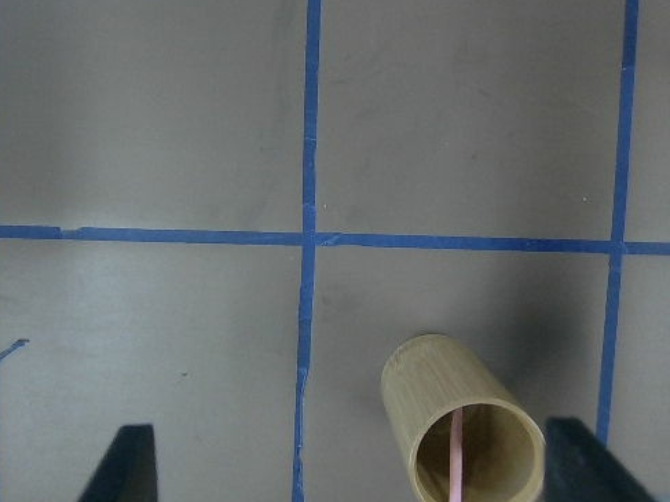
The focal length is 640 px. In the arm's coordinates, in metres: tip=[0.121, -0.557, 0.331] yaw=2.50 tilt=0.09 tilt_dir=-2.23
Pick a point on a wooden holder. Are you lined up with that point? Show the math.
Wooden holder: at (431, 377)
Going straight down, the gripper lands at: (315, 269)
Error right in the picture ~ 0.073 m
Error up in the picture ~ -0.063 m
Picture right, in the arm's axes = (cos(yaw), sin(yaw)) = (cos(2.50), sin(2.50)) = (-0.801, 0.598)
Picture up, in the arm's axes = (-sin(yaw), cos(yaw)) = (-0.598, -0.801)
Move = error right * picture right + error up * picture up = 0.073 * (-0.801, 0.598) + (-0.063) * (-0.598, -0.801) = (-0.021, 0.094) m
New position = tip + move = (0.121, -0.557) + (-0.021, 0.094) = (0.100, -0.463) m
Distance to move = sqrt((-0.021)**2 + 0.094**2) = 0.096 m
Lined up (within 0.02 m)? 0.096 >= 0.02, so no
